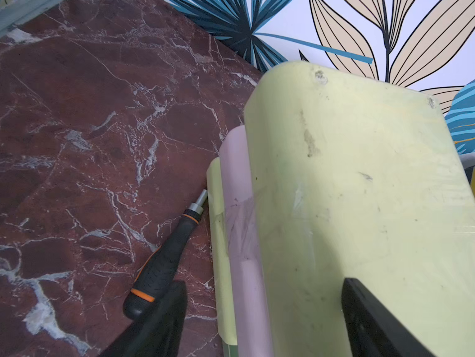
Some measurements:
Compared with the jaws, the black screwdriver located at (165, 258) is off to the left.
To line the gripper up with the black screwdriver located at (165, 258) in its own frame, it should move 11 centimetres to the left and 11 centimetres down.
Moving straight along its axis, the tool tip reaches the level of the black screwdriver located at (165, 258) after 11 centimetres.
